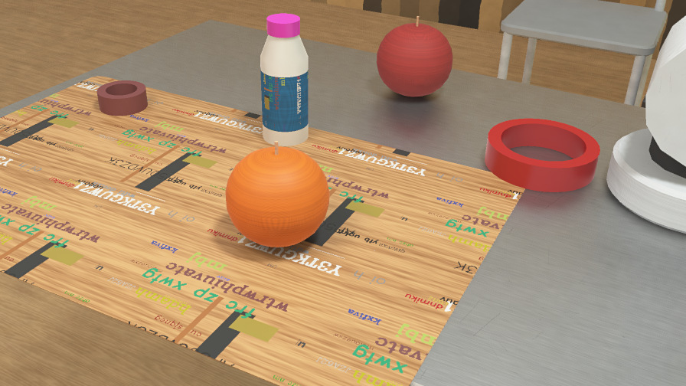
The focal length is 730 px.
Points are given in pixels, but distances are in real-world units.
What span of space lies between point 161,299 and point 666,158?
0.413 m

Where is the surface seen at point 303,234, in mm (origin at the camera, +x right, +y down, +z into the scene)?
(-29, 30, 527)

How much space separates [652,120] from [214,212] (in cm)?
35.1

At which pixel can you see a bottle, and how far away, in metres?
(284, 82), 0.661 metres

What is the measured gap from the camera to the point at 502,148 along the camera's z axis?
647 mm

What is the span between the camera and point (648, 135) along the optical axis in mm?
653

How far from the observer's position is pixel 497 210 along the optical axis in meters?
0.603

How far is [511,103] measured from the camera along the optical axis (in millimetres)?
797

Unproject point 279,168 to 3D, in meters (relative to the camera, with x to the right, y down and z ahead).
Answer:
(-0.045, -0.017, 0.514)

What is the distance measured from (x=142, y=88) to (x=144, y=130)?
6.5cm

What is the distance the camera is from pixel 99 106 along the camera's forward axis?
750 millimetres

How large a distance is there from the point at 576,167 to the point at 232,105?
1.181ft

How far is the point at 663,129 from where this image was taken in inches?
22.00

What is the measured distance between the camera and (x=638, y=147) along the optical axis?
0.632m

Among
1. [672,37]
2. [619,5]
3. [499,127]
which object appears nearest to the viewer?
[672,37]

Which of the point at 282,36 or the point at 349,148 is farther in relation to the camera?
the point at 349,148

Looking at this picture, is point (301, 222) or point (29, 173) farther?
point (29, 173)

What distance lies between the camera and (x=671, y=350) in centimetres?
46.3
